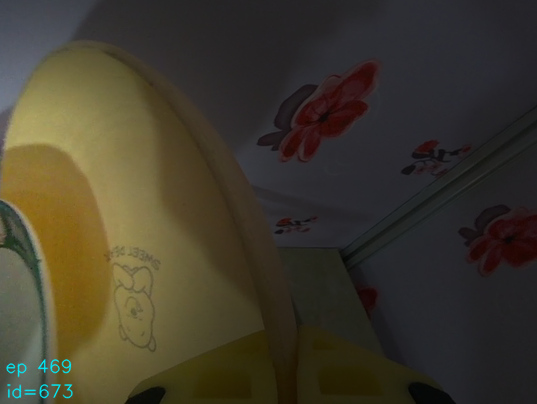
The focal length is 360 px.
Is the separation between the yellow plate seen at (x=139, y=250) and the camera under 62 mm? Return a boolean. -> False
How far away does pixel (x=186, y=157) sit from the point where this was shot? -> 117 mm.
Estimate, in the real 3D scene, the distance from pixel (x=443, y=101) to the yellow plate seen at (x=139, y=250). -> 334 mm.
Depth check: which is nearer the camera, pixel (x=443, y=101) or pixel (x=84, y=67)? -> Pixel (x=84, y=67).
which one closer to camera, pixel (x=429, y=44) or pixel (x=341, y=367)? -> Pixel (x=341, y=367).
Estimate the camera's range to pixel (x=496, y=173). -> 471 mm.
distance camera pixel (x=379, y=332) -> 583 mm.
